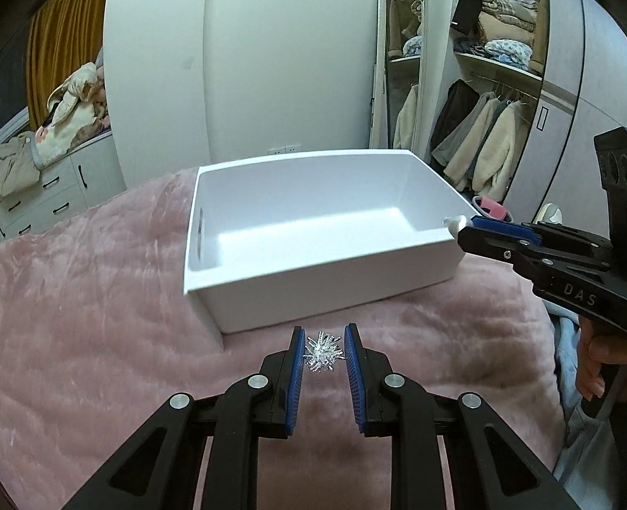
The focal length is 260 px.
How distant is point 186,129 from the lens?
2.658ft

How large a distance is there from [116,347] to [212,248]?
0.538 feet

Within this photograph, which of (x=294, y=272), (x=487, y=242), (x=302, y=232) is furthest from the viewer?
(x=302, y=232)

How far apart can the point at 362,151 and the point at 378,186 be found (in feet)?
0.201

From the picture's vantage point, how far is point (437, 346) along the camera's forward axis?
229 millimetres

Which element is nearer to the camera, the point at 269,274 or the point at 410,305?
the point at 269,274

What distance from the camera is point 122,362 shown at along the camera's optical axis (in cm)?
19.1

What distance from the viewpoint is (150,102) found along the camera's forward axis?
0.664 meters

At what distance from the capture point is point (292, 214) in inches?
13.62

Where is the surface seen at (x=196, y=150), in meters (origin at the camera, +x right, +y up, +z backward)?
(-0.466, 0.421, -0.887)

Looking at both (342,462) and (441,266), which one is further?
(441,266)

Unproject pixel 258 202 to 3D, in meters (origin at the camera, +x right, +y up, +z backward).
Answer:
(-0.070, 0.067, -0.317)

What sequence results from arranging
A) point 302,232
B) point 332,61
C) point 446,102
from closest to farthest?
point 302,232 → point 332,61 → point 446,102

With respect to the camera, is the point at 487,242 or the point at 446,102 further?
the point at 446,102

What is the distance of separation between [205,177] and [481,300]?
36.7 cm

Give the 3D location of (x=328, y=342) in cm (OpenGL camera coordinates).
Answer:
(0.7, -4.4, -12.4)

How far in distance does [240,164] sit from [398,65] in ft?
6.702

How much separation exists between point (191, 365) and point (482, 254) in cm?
25.7

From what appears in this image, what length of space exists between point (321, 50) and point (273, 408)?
130.3cm

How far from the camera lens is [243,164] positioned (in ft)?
0.911

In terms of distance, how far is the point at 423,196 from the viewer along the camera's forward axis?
0.326 metres

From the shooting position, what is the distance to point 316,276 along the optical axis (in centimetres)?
19.8

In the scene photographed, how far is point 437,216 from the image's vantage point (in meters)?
0.306
